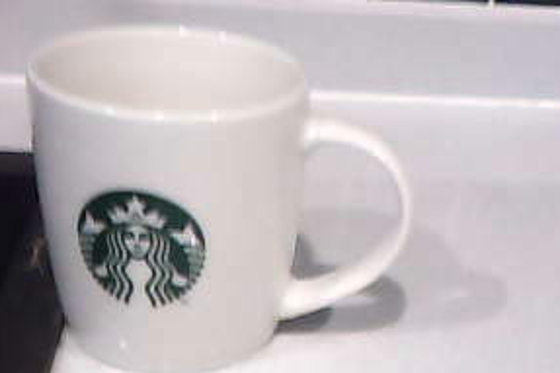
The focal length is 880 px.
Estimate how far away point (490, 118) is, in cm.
52.5
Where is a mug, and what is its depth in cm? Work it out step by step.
Location: (172, 198)
Edges: (45, 220), (394, 155)
Span in the image = sqrt((394 - 45)^2 + (220 - 155)^2) = 355 px
Physical span ≈ 11.1 cm
Depth = focal length * physical span / span in the image = 880 * 11.1 / 355 = 27.5 cm
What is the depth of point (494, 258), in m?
0.378
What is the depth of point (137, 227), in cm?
26.1
